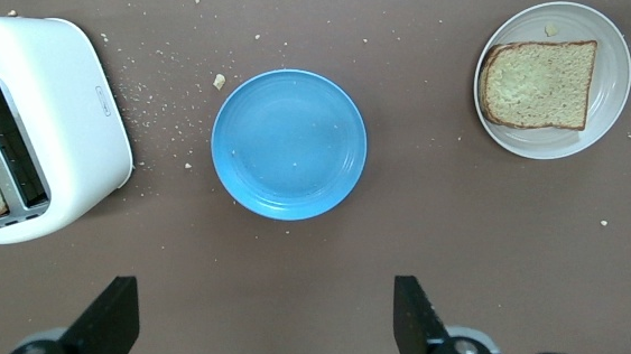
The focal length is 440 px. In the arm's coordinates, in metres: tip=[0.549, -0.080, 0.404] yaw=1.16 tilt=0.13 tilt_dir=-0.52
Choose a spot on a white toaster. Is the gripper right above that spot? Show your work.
White toaster: at (26, 76)
Spot straight below the gripper: (291, 103)
Gap right in the image ≈ -0.243 m
Gap up in the image ≈ 0.055 m
Image right, in the arm's axes = (cos(yaw), sin(yaw)) = (cos(1.16), sin(1.16)) = (0.399, 0.917)
Image up, in the arm's axes = (-sin(yaw), cos(yaw)) = (-0.917, 0.399)
Move = gap right × image right + gap up × image up = -0.243 × (0.399, 0.917) + 0.055 × (-0.917, 0.399) = (-0.147, -0.201) m
Target = tip + move = (0.549, -0.080) + (-0.147, -0.201) = (0.402, -0.281) m
Length of the move = √((-0.147)² + (-0.201)²) = 0.249 m
Lined up (within 0.02 m)? 0.249 ≥ 0.02, so no
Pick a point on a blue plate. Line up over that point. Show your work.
Blue plate: at (287, 133)
Spot straight below the gripper: (291, 103)
Gap right in the image ≈ -0.005 m
Gap up in the image ≈ -0.040 m
Image right, in the arm's axes = (cos(yaw), sin(yaw)) = (cos(1.16), sin(1.16)) = (0.399, 0.917)
Image up, in the arm's axes = (-sin(yaw), cos(yaw)) = (-0.917, 0.399)
Move = gap right × image right + gap up × image up = -0.005 × (0.399, 0.917) + (-0.040) × (-0.917, 0.399) = (0.035, -0.021) m
Target = tip + move = (0.549, -0.080) + (0.035, -0.021) = (0.584, -0.101) m
Length of the move = √(0.035² + (-0.021)²) = 0.041 m
Lined up before moving (within 0.02 m)? 0.041 ≥ 0.02, so no
